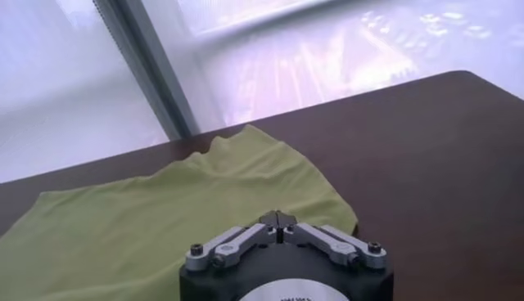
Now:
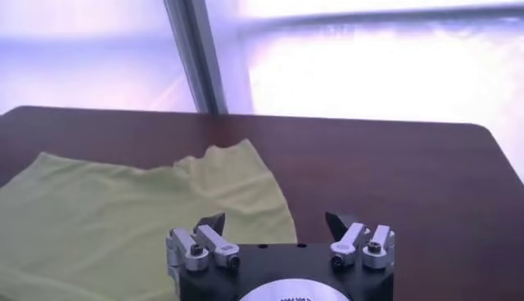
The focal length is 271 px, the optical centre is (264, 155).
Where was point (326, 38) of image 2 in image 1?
[282, 36]
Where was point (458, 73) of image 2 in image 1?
[418, 36]
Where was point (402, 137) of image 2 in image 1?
[388, 101]
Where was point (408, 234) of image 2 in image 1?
[438, 183]
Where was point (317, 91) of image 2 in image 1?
[288, 91]
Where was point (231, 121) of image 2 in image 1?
[208, 137]
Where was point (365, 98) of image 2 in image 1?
[337, 86]
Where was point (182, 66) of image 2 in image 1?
[145, 103]
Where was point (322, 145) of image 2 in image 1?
[310, 131]
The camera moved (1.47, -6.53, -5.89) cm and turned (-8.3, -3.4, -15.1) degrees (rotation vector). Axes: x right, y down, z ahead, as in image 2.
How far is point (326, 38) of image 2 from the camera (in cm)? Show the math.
Same point in image 1: (282, 36)
Lens distortion: small
Corrected for the turn = (282, 36) rotated by (8.3, 3.4, 15.1) degrees = (339, -3)
Parallax in y = -3 − 38 = -41 px
Pixels from centre = -3 − 155 = -158 px
Depth = (focal length × move down − pixels from centre × move ahead) / parallax = (271 × (-6.53) − (-158) × (-5.89)) / (-41) = (-1769.63 − 930.62) / (-41) = -2700.25 / (-41) = 65.9 cm
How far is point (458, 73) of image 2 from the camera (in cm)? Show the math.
Same point in image 1: (418, 36)
Lens distortion: small
Corrected for the turn = (418, 36) rotated by (8.3, 3.4, 15.1) degrees = (486, 33)
Parallax in y = 33 − 73 = -40 px
Pixels from centre = 33 − 155 = -122 px
Depth = (focal length × move down − pixels from centre × move ahead) / parallax = (271 × (-6.53) − (-122) × (-5.89)) / (-40) = (-1769.63 − 718.58) / (-40) = -2488.21 / (-40) = 62.2 cm
